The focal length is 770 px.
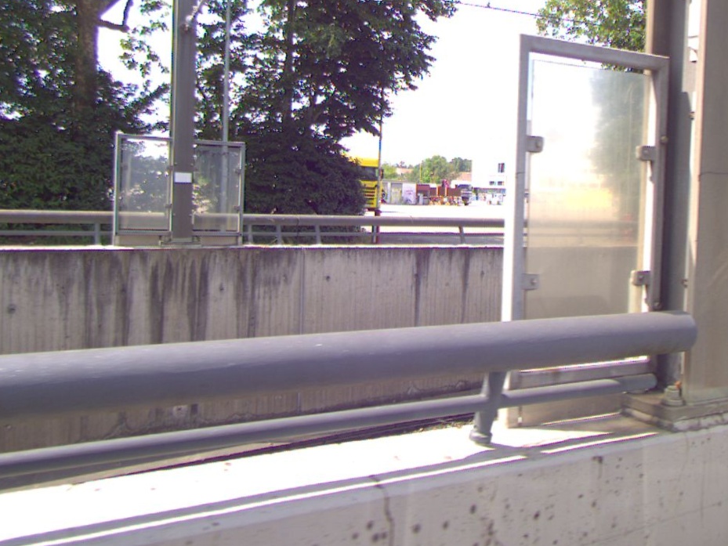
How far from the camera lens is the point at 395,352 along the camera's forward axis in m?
11.2

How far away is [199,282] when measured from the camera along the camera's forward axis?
9.81m

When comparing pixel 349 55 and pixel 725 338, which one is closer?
pixel 725 338

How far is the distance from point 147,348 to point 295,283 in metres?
2.02

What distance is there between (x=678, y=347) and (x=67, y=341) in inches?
315

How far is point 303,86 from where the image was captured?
71.4ft

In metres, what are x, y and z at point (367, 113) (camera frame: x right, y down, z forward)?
(0.11, -4.43, 22.03)

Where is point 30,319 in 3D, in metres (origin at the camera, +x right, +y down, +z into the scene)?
(-3.71, 0.48, 8.97)

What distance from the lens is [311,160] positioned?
22.4 metres

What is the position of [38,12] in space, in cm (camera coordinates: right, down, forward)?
(-744, -575, 1792)

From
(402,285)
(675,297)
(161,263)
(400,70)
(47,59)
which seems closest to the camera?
(675,297)

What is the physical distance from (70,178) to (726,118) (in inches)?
720

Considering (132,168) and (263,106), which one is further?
(263,106)

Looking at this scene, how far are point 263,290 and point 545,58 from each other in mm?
7934

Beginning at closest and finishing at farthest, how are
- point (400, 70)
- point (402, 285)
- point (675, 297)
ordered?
1. point (675, 297)
2. point (402, 285)
3. point (400, 70)

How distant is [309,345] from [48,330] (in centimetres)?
322

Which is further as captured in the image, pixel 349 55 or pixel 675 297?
pixel 349 55

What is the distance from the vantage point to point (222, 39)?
772 inches

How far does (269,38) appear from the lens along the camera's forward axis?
20767mm

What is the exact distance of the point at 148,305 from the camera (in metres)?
9.52

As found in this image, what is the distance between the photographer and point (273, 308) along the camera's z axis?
10.3 m

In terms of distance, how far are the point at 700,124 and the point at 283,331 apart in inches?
321

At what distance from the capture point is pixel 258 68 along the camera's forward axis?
2093cm
